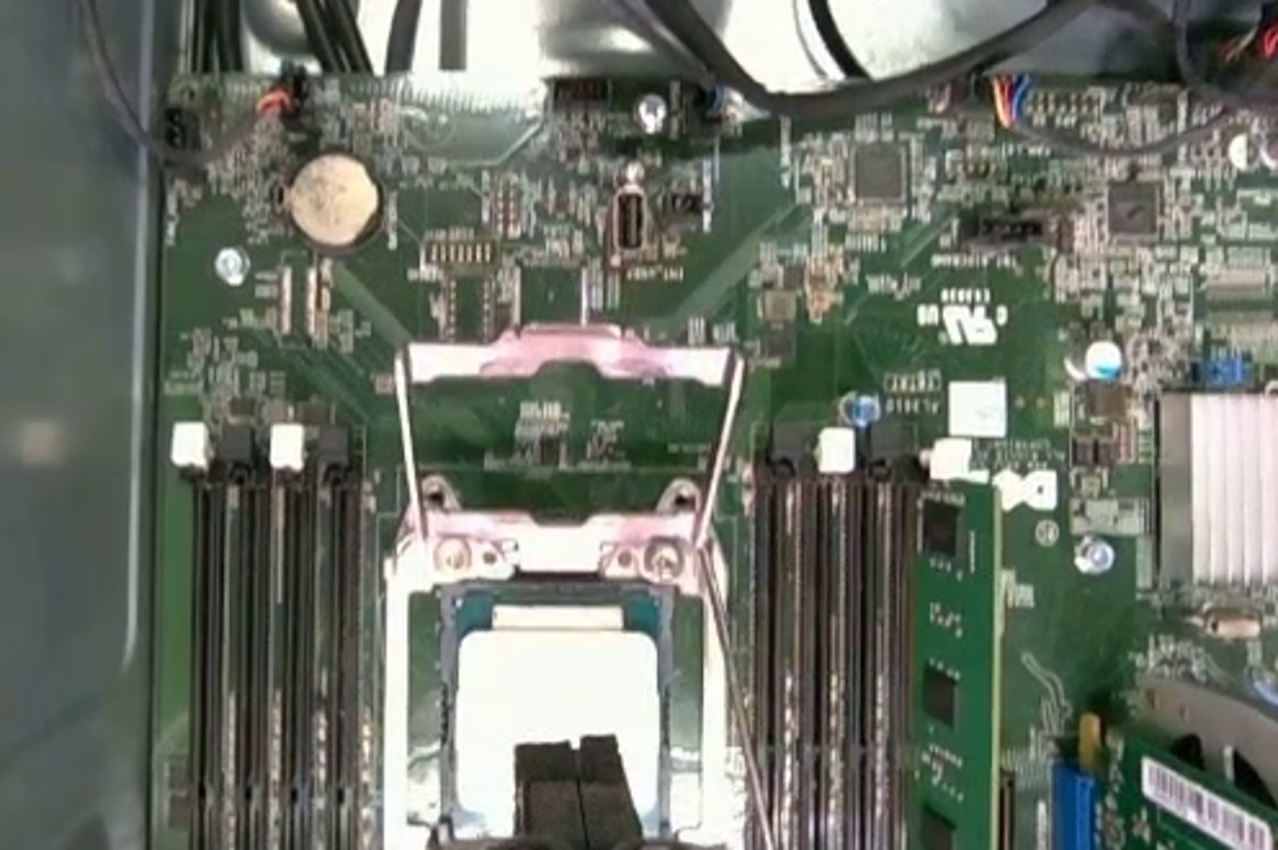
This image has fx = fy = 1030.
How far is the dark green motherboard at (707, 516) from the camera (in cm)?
22.7
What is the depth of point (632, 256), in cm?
23.1
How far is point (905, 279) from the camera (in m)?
0.231
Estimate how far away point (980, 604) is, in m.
0.200
